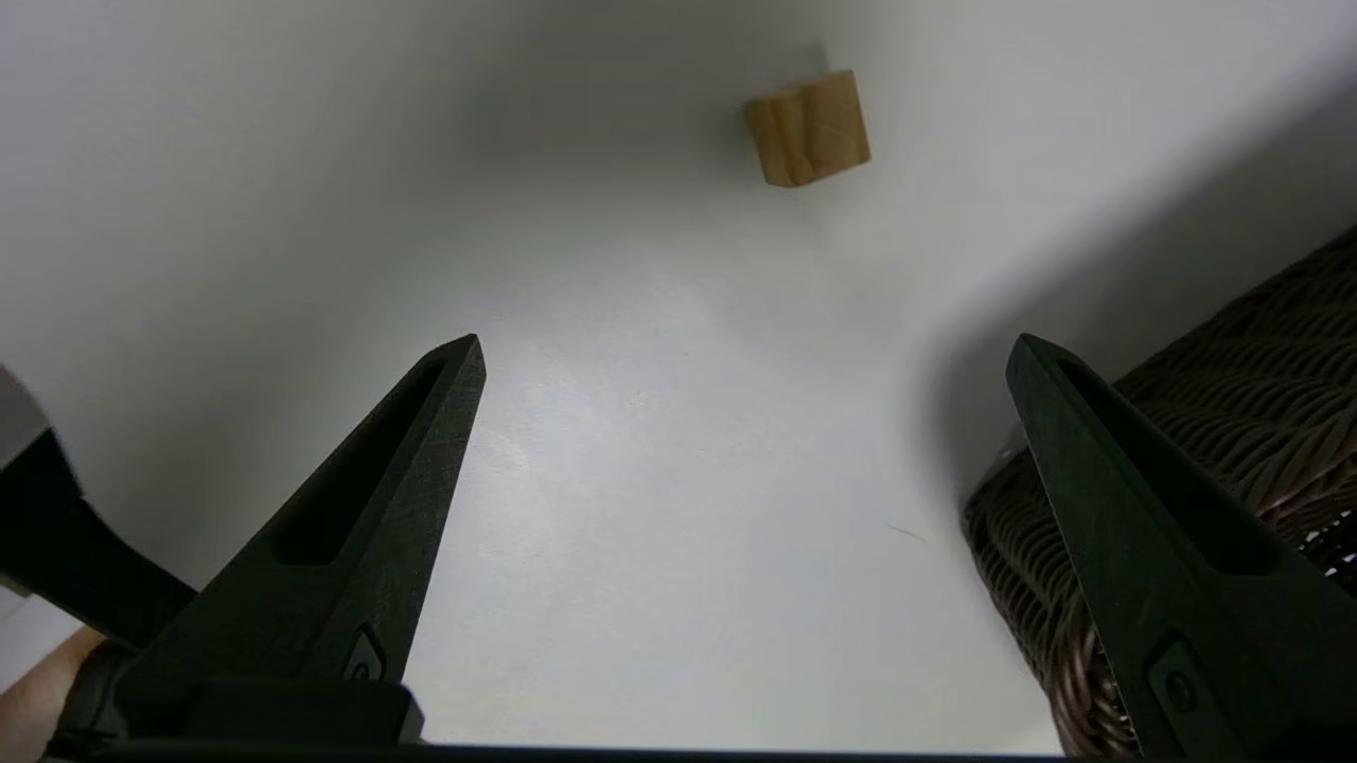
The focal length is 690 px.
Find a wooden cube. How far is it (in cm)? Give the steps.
Position in the image: (808, 125)
Edges: (757, 149), (861, 114)
Span in the image = sqrt((861 - 757)**2 + (149 - 114)**2) = 110 px
Physical span ~ 3.1 cm
Depth = focal length * physical span / span in the image = 690 * 3.1 / 110 = 19.4 cm
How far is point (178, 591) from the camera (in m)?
0.216
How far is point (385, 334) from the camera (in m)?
0.207
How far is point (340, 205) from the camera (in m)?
0.193
